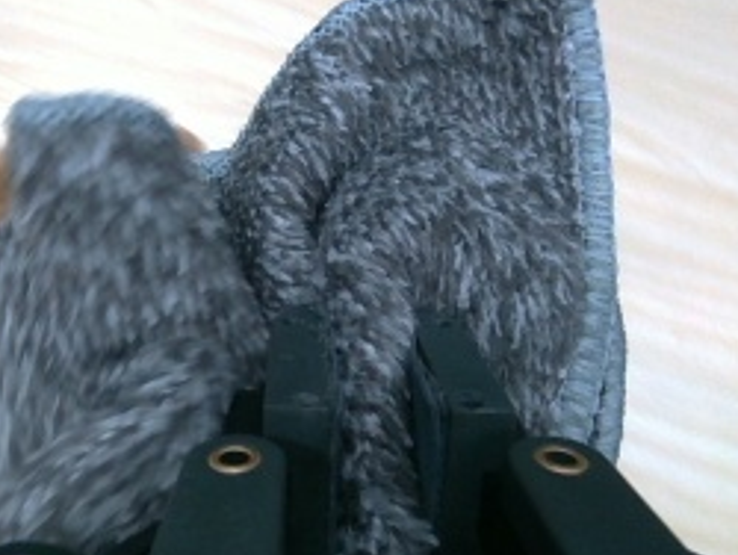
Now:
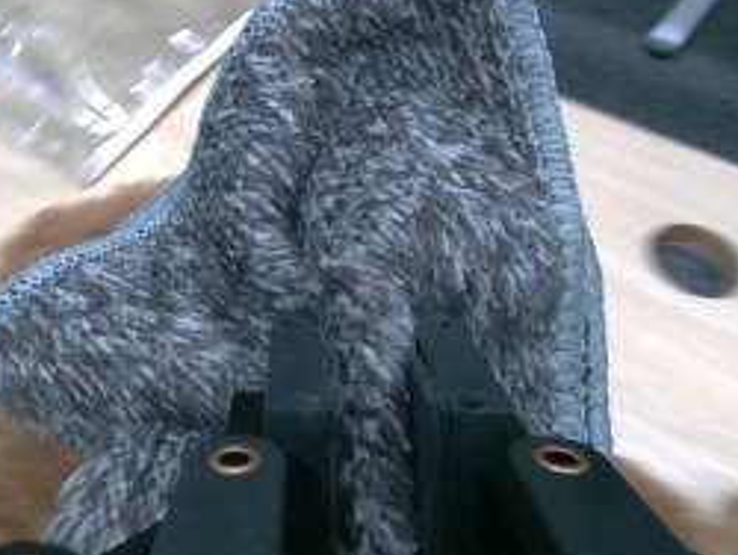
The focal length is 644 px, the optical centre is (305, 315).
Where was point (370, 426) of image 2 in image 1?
moved
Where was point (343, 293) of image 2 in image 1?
moved
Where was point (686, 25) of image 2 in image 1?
out of view
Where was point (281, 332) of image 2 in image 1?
moved
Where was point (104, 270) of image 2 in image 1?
moved
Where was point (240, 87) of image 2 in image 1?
moved
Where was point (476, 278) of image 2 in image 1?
moved
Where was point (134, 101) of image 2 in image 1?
out of view
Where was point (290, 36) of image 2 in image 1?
moved
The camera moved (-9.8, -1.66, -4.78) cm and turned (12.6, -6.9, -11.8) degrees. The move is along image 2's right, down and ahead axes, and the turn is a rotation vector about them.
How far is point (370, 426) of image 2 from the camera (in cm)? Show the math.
In image 1: it moved, so can't triangulate
Depth ~ 9.1 cm
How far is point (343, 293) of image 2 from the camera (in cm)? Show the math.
In image 1: it moved, so can't triangulate
Depth ~ 10.4 cm
